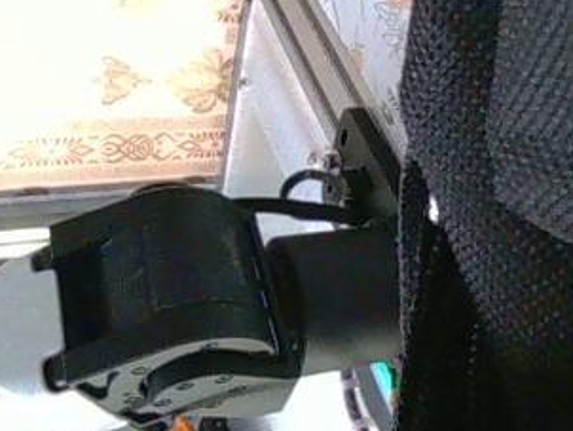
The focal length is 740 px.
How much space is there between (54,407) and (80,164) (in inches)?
15.67

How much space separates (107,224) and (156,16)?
32.0 centimetres

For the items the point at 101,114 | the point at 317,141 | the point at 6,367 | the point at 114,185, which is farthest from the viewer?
the point at 114,185

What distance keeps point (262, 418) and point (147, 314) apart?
15.32 inches

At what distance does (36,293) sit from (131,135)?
1.209 feet

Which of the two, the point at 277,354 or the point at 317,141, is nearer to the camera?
the point at 277,354

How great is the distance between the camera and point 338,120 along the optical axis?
0.426m

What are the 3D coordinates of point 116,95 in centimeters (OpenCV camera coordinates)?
(-13.3, -9.5, 60.8)

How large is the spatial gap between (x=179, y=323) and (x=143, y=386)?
0.028 metres

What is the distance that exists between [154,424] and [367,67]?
200 mm

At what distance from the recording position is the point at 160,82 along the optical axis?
0.612 m

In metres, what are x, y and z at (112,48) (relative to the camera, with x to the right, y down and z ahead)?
(-0.129, -0.126, 0.579)

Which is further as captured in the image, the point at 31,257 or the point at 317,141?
the point at 317,141

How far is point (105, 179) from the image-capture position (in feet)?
2.171

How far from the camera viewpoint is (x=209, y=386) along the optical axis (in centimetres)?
27.3

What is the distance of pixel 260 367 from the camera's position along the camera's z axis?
280 mm

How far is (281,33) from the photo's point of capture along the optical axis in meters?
0.504

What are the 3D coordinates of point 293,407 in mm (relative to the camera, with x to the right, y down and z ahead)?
(6, 141, 554)

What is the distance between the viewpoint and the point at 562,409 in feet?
0.283

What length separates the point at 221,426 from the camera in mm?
735

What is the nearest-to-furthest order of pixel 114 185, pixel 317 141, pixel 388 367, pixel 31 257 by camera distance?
1. pixel 31 257
2. pixel 388 367
3. pixel 317 141
4. pixel 114 185

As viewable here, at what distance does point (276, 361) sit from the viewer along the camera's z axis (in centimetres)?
28.8
